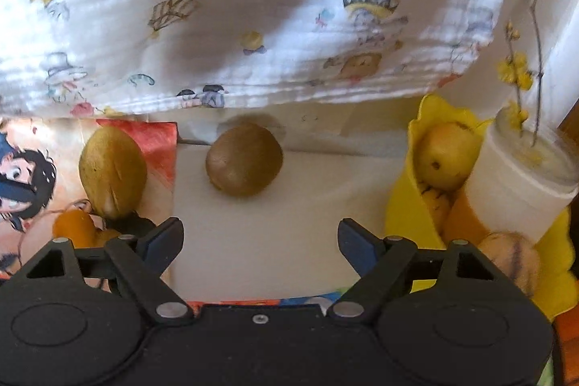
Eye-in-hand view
1. Depth of the yellow bowl at column 408, row 219 from the viewer?
The yellow bowl at column 408, row 219 has a depth from the camera of 7.1 in.
2. Check whether the width of the kiwi at column 245, row 159 is under 1 in.
Nope
3. The kiwi at column 245, row 159 — depth?
The kiwi at column 245, row 159 is at a depth of 9.0 in.
